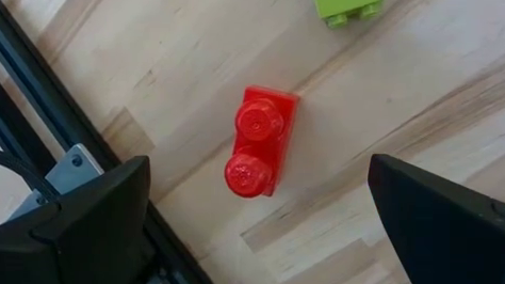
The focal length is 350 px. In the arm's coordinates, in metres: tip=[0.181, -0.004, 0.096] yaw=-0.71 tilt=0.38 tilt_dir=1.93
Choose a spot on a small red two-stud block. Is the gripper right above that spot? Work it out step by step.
Small red two-stud block: pixel (259, 143)
Spot straight below the gripper: (307, 108)
Error right in the picture ≈ -0.024 m
Error up in the picture ≈ -0.017 m
Picture right, in the arm's axes = (cos(yaw), sin(yaw)) = (cos(-0.71), sin(-0.71)) = (0.758, -0.652)
Picture up, in the arm's axes = (-sin(yaw), cos(yaw)) = (0.652, 0.758)
Move = error right × picture right + error up × picture up = -0.024 × (0.758, -0.652) + (-0.017) × (0.652, 0.758) = (-0.029, 0.003) m
Target = tip + move = (0.181, -0.004) + (-0.029, 0.003) = (0.152, -0.001) m
Distance to move = √((-0.029)² + 0.003²) = 0.029 m
Lined up (within 0.02 m)? 0.029 ≥ 0.02, so no
